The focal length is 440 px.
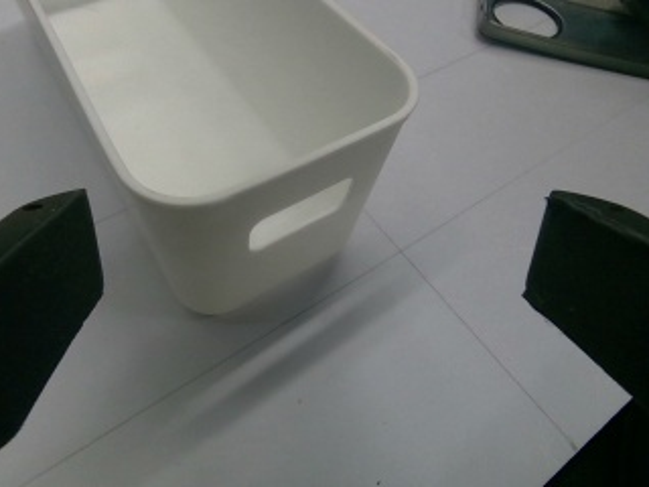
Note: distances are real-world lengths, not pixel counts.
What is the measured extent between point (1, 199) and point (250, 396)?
0.520 feet

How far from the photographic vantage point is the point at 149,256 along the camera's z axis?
0.661 feet

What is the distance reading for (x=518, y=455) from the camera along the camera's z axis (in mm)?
179

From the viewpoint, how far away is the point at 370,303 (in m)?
0.205

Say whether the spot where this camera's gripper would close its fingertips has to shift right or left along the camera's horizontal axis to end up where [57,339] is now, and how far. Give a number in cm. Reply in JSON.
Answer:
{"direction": "left", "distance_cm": 4.2}

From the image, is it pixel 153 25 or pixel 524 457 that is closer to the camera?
pixel 524 457

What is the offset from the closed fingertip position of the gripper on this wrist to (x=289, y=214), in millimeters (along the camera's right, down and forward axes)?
(-13, -10, 113)

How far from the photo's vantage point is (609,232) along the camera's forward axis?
7.5cm

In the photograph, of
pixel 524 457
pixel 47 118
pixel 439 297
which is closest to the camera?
pixel 524 457

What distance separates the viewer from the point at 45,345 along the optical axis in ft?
0.228

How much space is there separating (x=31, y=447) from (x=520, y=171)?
27.1cm

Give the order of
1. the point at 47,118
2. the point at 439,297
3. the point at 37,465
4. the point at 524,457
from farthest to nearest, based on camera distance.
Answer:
the point at 47,118
the point at 439,297
the point at 524,457
the point at 37,465

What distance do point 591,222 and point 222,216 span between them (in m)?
0.082

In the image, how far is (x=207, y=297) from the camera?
0.166 metres

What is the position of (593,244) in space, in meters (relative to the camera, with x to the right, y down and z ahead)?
(0.045, 0.000, 0.079)

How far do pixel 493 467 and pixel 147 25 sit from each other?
31.8 centimetres

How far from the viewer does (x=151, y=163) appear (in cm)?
22.8

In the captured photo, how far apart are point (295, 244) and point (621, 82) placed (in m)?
0.282

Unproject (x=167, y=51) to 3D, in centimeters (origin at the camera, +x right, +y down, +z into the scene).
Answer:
(-10.1, -12.4, 27.5)

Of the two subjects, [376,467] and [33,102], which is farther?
[33,102]

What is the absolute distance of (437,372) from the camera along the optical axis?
0.192 meters

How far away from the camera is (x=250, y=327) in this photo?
0.625 feet

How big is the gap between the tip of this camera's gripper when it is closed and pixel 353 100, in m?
0.085

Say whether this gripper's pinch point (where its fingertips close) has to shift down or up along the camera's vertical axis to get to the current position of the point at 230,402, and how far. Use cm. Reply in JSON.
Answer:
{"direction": "down", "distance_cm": 6.8}

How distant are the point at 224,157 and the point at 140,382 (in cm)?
12.4

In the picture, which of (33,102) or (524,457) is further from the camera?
(33,102)

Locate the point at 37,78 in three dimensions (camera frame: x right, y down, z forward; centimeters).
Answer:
(-17.5, -10.1, 25.2)
